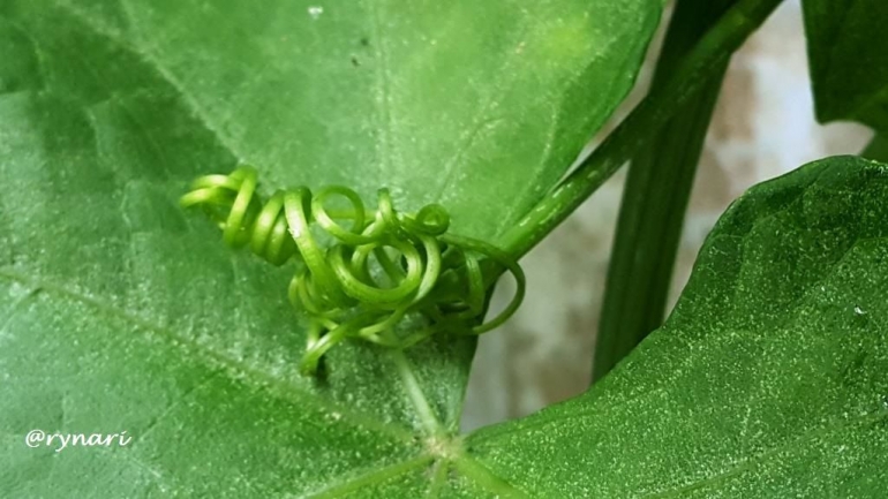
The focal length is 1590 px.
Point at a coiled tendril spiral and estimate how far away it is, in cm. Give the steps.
Position in the image: (361, 261)
Opposite edges: (181, 198), (513, 311)
Apparent size = √((513 - 181)² + (311 - 198)²) = 351 px
Actual size ≈ 4.3 cm
Depth = focal length · actual size / apparent size = 1590 · 4.3 / 351 = 19.5 cm
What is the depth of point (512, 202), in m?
0.202
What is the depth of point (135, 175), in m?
0.201
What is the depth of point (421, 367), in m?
0.205
